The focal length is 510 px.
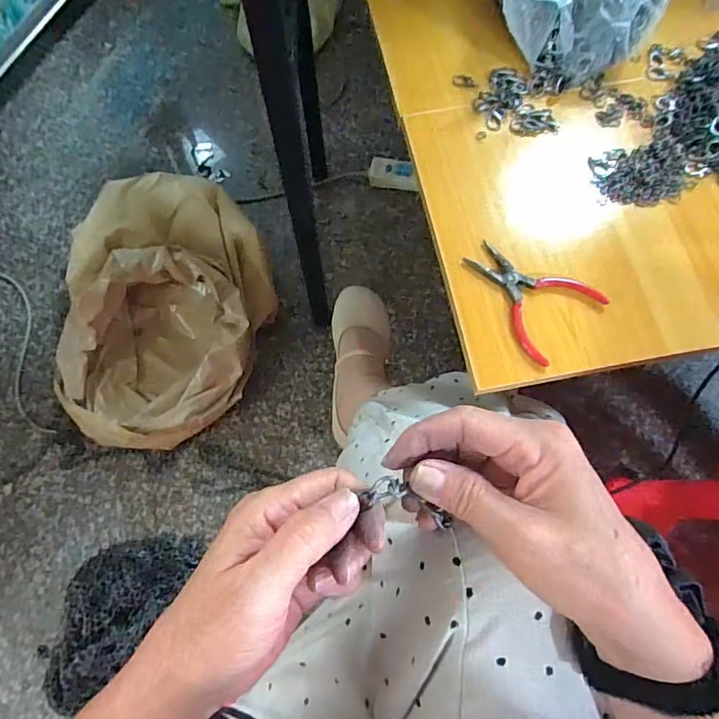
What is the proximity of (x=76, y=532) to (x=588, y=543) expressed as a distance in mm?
893

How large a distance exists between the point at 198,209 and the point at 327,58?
0.584 meters

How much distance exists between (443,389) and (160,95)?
1105 mm

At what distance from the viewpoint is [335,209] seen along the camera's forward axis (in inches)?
43.13

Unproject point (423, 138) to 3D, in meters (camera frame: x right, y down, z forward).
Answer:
(0.064, -0.218, 0.507)

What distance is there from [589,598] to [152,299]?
968 millimetres

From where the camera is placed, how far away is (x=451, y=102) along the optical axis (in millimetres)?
522

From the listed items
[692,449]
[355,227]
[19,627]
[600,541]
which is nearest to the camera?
[600,541]

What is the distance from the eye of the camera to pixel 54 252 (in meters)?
1.052

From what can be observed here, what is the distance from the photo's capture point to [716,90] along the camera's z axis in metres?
0.510

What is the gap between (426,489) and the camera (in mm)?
238

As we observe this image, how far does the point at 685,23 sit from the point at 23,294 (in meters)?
1.148

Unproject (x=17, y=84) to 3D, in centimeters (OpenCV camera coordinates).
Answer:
(-81.1, -65.2, 121.9)

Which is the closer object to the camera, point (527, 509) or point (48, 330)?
point (527, 509)

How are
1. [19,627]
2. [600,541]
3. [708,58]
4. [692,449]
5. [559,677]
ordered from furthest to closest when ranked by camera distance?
[692,449] → [19,627] → [708,58] → [559,677] → [600,541]

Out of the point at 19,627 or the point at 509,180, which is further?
the point at 19,627

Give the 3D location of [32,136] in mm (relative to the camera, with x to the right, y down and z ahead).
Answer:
(-739, -502, 1160)

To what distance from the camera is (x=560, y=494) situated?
0.718 feet

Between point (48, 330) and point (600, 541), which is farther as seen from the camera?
point (48, 330)

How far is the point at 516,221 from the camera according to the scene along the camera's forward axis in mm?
479

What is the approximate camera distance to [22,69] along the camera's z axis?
1225 millimetres

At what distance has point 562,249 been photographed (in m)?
0.468

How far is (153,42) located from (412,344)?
1.023 metres
